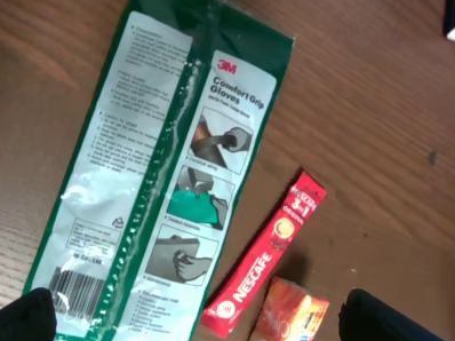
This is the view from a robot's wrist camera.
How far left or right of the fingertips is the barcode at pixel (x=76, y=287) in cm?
left: 8.6
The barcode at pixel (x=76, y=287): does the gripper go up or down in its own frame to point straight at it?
down
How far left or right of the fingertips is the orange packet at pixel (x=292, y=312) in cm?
right: 7.5
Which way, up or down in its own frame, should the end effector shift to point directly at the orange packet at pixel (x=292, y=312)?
down
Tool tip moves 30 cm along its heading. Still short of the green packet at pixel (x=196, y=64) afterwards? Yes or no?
no
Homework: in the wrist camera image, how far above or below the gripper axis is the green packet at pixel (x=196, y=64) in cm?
up: 2.5
